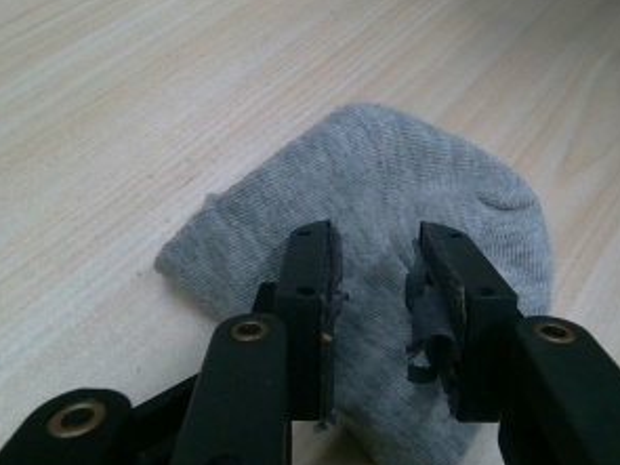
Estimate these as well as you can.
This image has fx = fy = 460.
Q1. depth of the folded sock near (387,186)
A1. about 4.5 inches

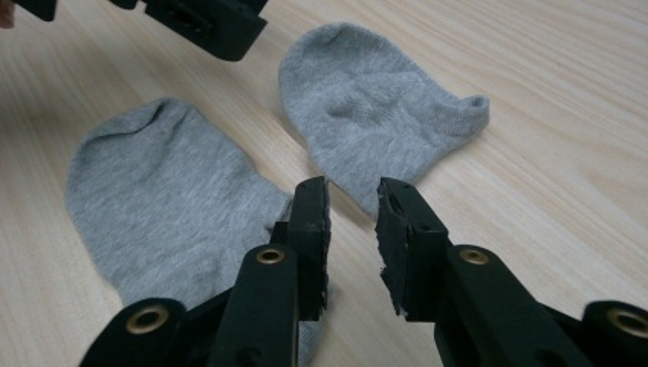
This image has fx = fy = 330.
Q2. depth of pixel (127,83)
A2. about 7.7 inches

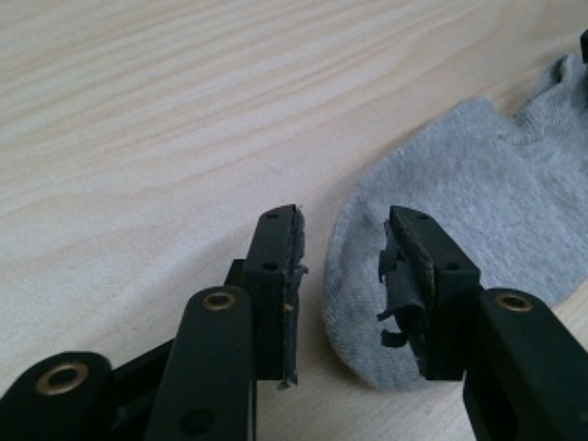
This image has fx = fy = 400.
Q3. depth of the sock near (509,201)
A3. about 5.5 inches

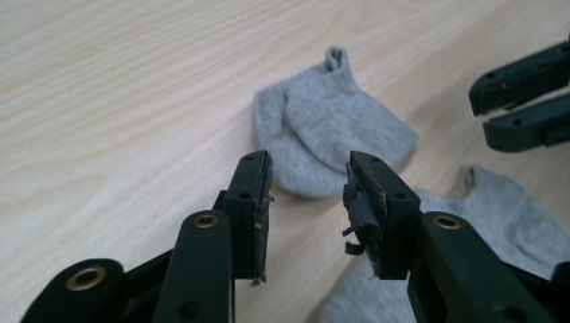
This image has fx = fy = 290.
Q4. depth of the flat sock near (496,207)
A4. about 6.4 inches

